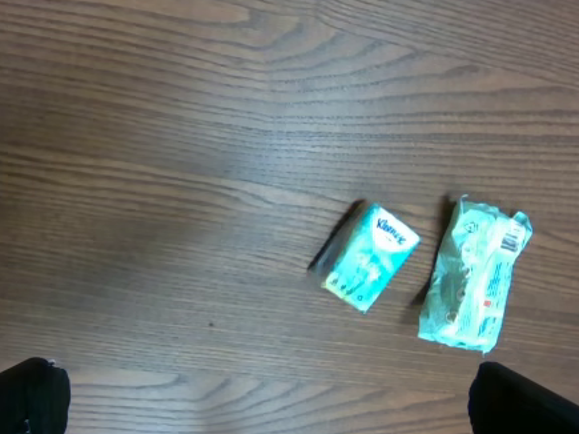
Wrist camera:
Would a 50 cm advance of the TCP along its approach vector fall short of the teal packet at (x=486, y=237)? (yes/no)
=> No.
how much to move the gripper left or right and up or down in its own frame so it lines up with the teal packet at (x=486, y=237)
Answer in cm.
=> Right by 17.6 cm, down by 8.7 cm.
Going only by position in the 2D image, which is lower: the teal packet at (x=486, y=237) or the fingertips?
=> The fingertips.
